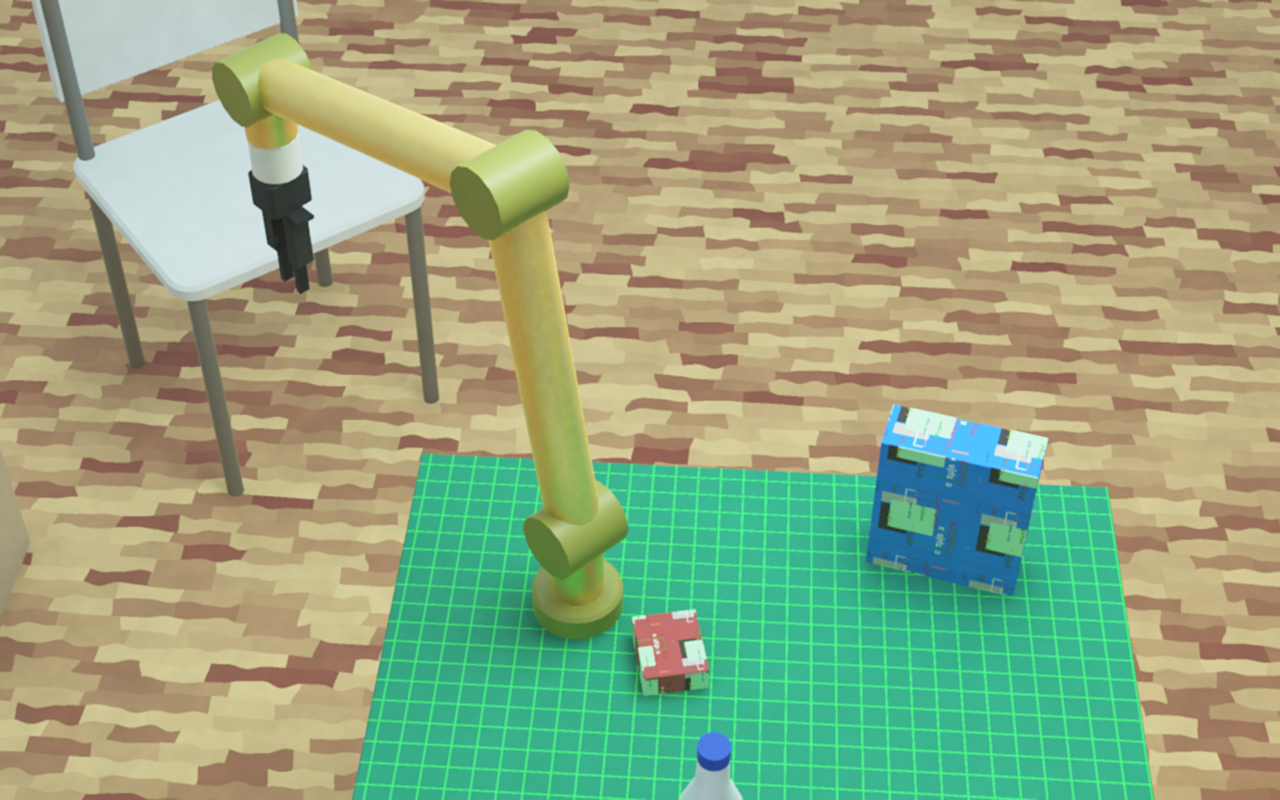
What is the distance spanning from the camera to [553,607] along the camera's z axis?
206.5 centimetres

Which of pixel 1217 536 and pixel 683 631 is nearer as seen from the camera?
pixel 683 631

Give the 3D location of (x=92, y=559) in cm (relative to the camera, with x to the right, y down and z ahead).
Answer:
(-88.2, 25.7, 311.2)

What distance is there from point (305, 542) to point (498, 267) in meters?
1.435

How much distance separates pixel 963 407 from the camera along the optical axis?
11.055 ft

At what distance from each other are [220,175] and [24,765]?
0.957 metres

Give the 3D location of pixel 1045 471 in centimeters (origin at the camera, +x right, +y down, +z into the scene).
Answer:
(68.4, 12.1, 326.0)

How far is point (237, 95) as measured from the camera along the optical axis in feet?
6.689

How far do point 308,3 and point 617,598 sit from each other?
8.371 ft

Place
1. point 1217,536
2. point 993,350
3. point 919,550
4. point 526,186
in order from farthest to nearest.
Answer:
1. point 993,350
2. point 1217,536
3. point 919,550
4. point 526,186

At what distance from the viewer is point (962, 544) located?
209.0cm

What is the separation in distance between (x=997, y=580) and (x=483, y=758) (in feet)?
1.944

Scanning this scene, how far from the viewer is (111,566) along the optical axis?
10.177 feet

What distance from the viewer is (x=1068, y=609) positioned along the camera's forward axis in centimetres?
211.1

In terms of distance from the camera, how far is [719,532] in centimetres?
218.9

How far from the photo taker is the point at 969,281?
3610 millimetres

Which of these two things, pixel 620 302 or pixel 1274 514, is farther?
pixel 620 302

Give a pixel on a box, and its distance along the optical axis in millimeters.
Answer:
[670,652], 2028 millimeters
